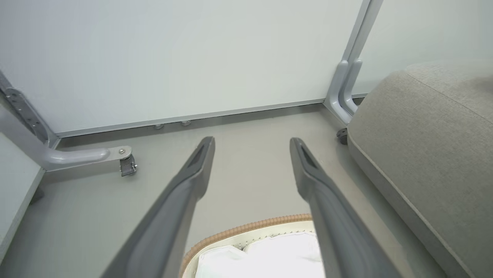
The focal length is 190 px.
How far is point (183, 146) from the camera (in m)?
0.643
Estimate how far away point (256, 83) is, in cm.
62.9
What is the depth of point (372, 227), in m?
0.475
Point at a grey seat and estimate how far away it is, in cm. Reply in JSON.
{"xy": [420, 128], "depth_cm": 36.6}
